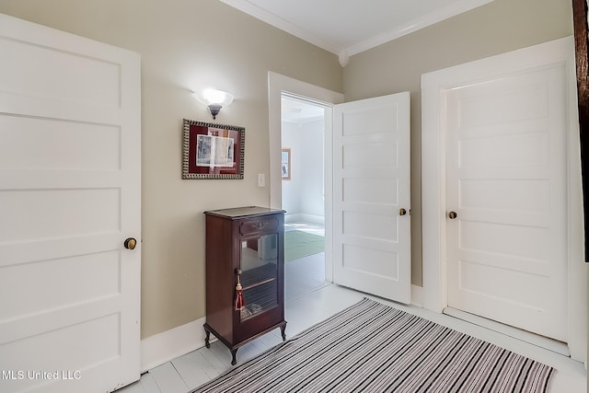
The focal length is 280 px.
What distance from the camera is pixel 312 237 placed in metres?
5.76

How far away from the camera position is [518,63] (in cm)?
215

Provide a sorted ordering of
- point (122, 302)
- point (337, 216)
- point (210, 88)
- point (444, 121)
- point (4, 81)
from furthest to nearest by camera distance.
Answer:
point (337, 216) → point (444, 121) → point (210, 88) → point (122, 302) → point (4, 81)

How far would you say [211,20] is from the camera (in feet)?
7.20

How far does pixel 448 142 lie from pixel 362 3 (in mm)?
1423

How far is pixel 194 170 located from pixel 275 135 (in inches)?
33.6

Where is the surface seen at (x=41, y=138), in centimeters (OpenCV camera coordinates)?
(-131, -30, 147)

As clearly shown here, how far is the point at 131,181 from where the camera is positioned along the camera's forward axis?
1.74m

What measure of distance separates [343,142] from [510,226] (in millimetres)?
1704

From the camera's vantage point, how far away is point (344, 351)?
2.07m

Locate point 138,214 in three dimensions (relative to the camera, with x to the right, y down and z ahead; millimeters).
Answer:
(-976, 115, 1769)

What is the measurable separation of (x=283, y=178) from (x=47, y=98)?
20.7 ft

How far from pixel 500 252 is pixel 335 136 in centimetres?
190

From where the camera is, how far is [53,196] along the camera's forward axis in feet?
4.95

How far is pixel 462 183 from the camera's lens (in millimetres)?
2561

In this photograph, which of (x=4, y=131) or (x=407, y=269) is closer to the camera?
(x=4, y=131)

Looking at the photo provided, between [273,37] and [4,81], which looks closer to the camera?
[4,81]

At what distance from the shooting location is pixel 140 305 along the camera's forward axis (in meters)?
1.84

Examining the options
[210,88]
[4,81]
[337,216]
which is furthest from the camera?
[337,216]

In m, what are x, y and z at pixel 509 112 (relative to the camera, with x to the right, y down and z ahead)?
(1.74, -0.68, 2.29)

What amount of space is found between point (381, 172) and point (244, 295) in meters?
1.77

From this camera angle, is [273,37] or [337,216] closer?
[273,37]

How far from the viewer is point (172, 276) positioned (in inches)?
80.2
